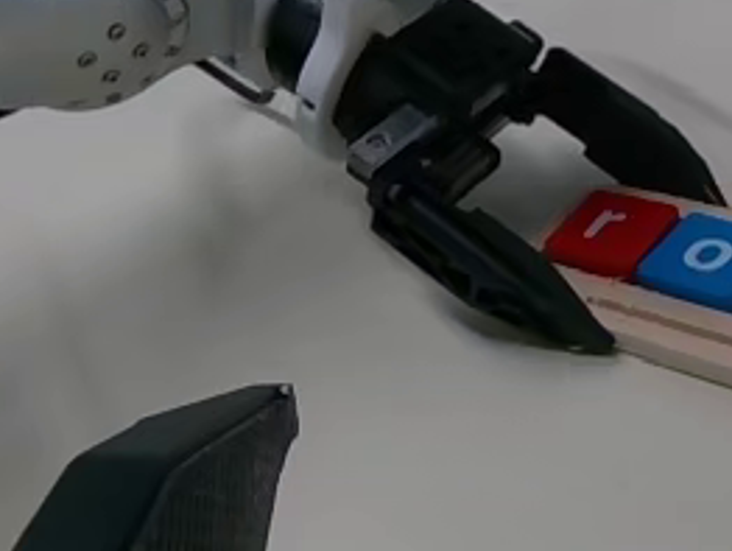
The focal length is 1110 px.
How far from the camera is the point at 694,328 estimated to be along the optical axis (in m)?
0.288

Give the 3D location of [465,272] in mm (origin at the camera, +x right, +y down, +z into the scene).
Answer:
(29, -1, 313)

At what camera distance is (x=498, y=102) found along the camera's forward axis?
0.329m

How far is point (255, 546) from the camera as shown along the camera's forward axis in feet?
0.305

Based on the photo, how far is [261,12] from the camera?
354mm

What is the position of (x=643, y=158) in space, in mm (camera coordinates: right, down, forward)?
(87, -37, 337)

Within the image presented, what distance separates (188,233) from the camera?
405 mm

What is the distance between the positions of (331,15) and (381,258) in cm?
8.2

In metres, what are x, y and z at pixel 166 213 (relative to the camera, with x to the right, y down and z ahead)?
(-0.071, -0.022, 0.421)

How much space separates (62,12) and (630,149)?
0.171 m

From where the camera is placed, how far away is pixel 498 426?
0.285 m

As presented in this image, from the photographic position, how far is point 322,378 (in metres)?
0.320

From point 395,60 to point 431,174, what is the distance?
3.4 cm

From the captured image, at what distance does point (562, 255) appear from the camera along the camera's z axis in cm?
32.7

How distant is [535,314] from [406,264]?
6.2 centimetres

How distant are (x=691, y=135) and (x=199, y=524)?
0.319 meters

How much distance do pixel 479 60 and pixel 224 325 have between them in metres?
0.114

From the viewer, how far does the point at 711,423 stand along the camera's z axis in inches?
10.46
